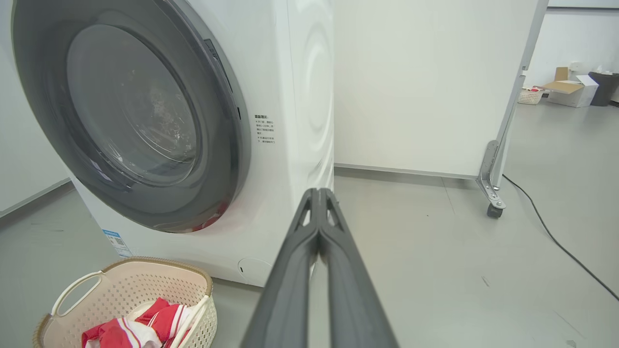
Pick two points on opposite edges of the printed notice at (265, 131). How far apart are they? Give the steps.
Real size: about 4.2 cm
Edges: (263, 115), (267, 143)
Size in the image = sqrt((267 - 263)^2 + (143 - 115)^2) = 28 px
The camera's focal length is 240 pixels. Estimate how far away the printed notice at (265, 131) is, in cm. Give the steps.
Distance = focal length * real size / size in the image = 240 * 4.2 / 28 = 36.0 cm
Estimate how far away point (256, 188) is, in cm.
43.0
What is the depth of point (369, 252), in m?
0.713
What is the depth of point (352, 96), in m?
0.872
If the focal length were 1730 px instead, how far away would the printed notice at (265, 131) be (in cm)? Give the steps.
Distance = focal length * real size / size in the image = 1730 * 4.2 / 28 = 259.5 cm
